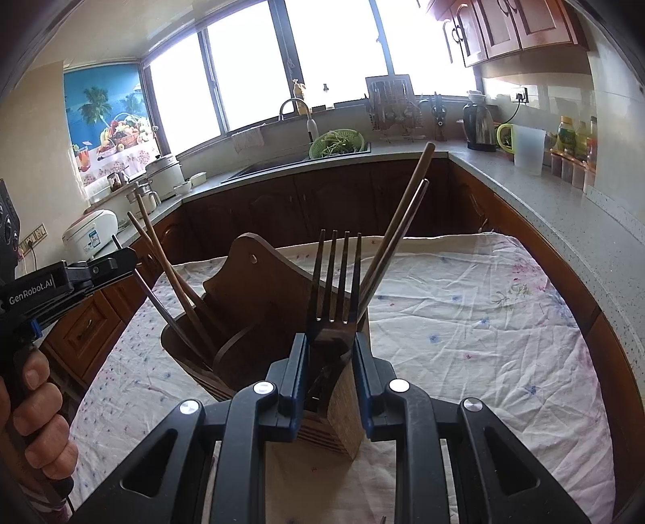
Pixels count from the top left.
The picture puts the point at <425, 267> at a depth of 37.1cm.
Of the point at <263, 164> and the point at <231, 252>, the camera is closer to the point at <231, 252>.
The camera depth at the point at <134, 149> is 137.5cm.
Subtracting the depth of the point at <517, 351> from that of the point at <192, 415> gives -15.6cm.
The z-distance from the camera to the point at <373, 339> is 29.0cm.
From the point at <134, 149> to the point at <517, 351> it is 243.3cm.
